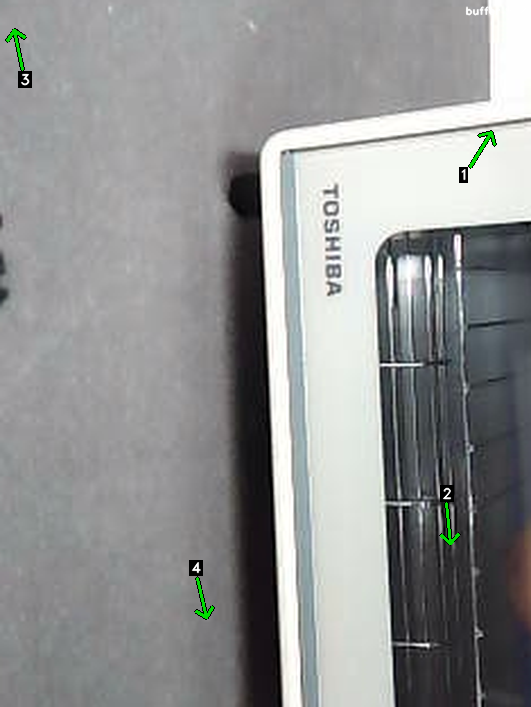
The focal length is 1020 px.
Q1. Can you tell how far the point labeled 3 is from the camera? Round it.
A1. 30 cm

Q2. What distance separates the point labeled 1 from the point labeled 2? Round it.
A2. 14 cm

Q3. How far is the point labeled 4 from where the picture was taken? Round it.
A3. 40 cm

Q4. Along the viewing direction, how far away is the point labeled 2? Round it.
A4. 37 cm

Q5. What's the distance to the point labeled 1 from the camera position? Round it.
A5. 35 cm

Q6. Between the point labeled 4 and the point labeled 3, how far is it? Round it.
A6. 23 cm

